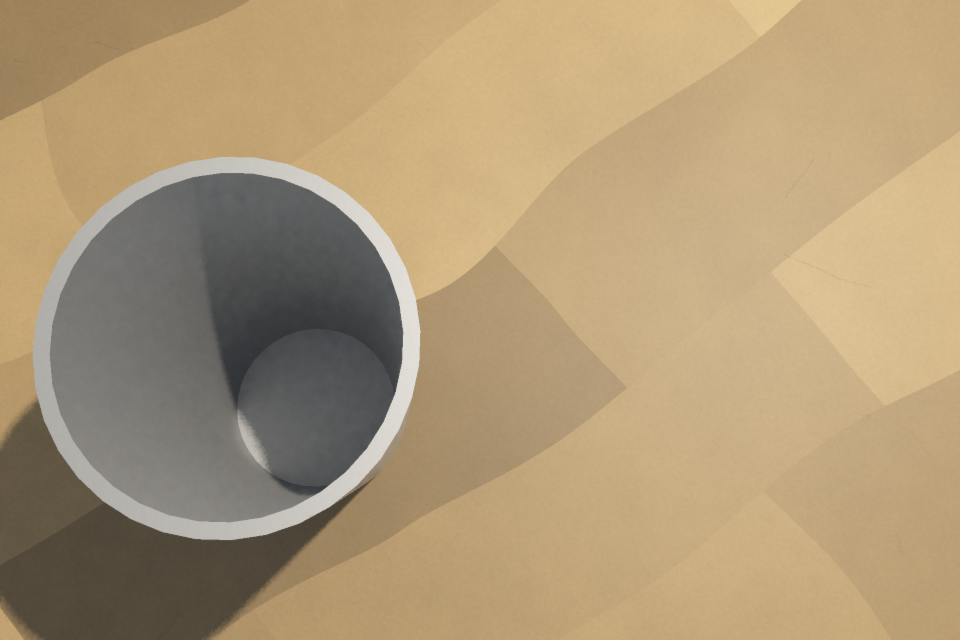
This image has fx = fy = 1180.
Prompt: Camera-to-cup at [227, 349] range? Use cm. Reply in plain English.
Response: About 29.6 centimeters.

Prompt: Camera-to-point at [788, 382] range? Use cm. Reply in plain English.
Response: About 31.8 centimeters.

Prompt: Camera-to-point at [365, 405] range? Use cm. Reply in plain English.
Response: About 31.4 centimeters.

Prompt: Camera-to-point at [706, 168] range? Use cm. Reply in plain English.
Response: About 32.9 centimeters.

Prompt: Camera-to-point at [101, 396] range? Use cm. Reply in plain English.
Response: About 22.8 centimeters.

Prompt: Camera-to-point at [271, 464] range? Use cm. Reply in plain English.
Response: About 31.2 centimeters.

Prompt: The point at [391, 421] is how far from the camera? Use cm. Reply in plain English.
Response: 20.6 centimeters.

Prompt: Looking at this photo, what's the depth of the point at [287, 317]? Use cm. Reply in plain English.
Response: Close to 30.4 centimeters.

